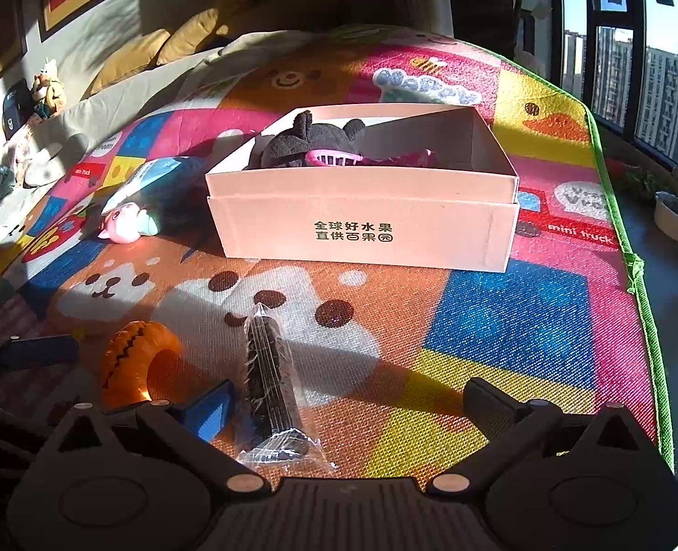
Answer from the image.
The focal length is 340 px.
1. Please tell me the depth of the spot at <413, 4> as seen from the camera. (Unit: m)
Roughly 0.685m
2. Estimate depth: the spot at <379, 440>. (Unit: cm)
Roughly 13.4cm
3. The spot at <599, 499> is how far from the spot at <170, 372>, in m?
Roughly 0.193m
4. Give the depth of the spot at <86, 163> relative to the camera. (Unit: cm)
Roughly 52.3cm
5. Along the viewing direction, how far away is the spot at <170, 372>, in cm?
Roughly 17.2cm
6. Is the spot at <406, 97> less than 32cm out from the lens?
No
